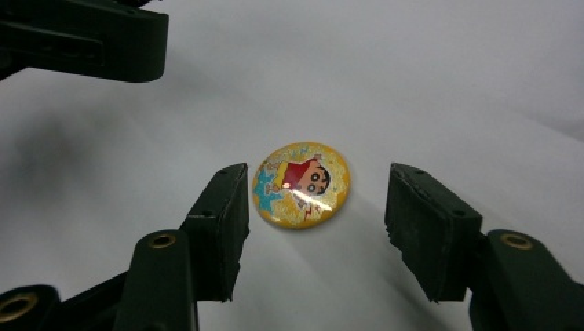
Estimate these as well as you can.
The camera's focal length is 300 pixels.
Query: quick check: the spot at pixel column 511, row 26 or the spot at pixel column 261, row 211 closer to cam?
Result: The spot at pixel column 261, row 211
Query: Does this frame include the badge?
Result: Yes
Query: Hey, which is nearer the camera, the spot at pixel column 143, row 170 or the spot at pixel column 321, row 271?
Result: The spot at pixel column 321, row 271
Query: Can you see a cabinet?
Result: No
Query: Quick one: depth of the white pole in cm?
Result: Not in the image
